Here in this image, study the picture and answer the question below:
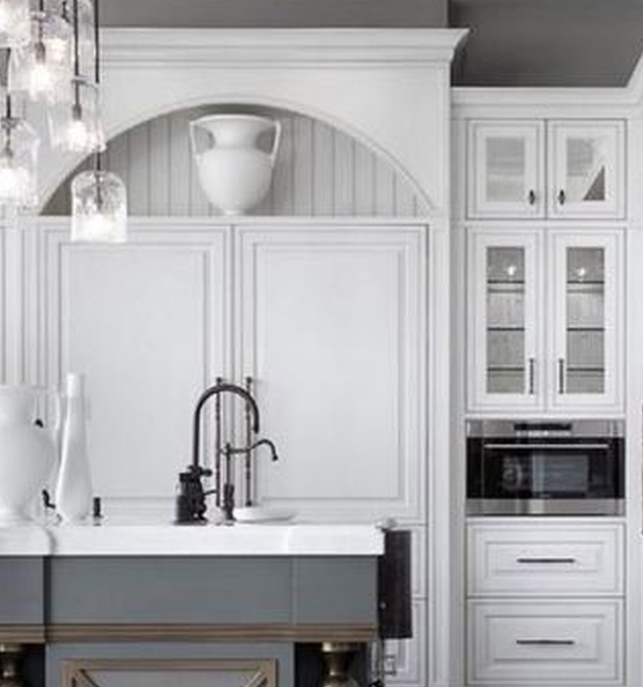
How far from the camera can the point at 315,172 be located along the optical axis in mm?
7155

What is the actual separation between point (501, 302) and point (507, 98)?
89cm

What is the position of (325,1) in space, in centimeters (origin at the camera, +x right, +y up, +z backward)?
(2, 156, -728)

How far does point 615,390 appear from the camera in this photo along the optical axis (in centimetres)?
680

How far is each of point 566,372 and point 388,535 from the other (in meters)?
2.35

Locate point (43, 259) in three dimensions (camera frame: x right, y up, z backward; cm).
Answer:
(-118, 35, -682)

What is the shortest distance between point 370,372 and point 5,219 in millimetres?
1723

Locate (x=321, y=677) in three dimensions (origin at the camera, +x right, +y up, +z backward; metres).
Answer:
(0.00, -0.71, -3.33)

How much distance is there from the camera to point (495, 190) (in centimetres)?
693

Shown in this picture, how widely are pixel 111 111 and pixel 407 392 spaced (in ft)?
5.71

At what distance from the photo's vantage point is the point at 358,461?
6716 mm

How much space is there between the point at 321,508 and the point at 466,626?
80 cm

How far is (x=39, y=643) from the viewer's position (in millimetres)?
3274

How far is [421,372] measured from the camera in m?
6.74

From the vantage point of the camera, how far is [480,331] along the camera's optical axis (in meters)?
6.88

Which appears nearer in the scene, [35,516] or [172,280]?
[35,516]

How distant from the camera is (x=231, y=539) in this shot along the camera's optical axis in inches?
128

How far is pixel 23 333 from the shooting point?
22.3 ft

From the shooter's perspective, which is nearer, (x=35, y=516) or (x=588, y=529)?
(x=35, y=516)

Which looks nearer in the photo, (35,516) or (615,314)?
(35,516)

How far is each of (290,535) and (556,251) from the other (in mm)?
3891
